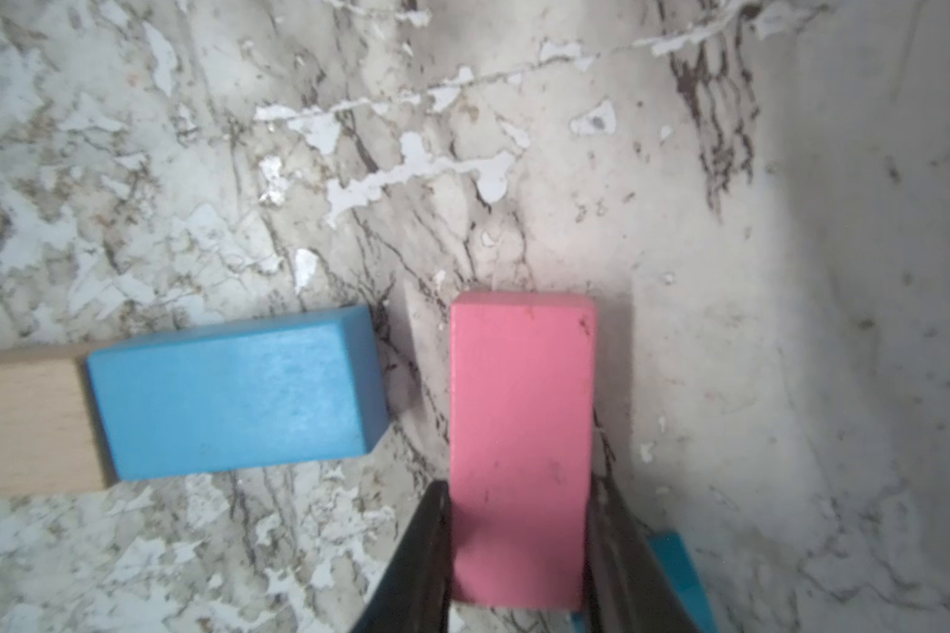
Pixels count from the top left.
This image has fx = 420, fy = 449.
Q1. Camera distance of the light blue block at (235, 394)? Reply in plain English.
A1. The light blue block at (235, 394) sits about 8.7 cm away.

Q2. What's the straight-line gap from fingertip to the teal block at (677, 564)? Reply in plain English.
A2. I'd put it at 4.0 cm.

Q3. what sideways move puts the gripper in line with the light blue block at (235, 394)? Reply in plain English.
A3. Approximately 5.8 cm left.

Q4. Check the distance from my fingertips to the pink block at (519, 448). Reply in plain English.
A4. The gap is 2.2 cm.

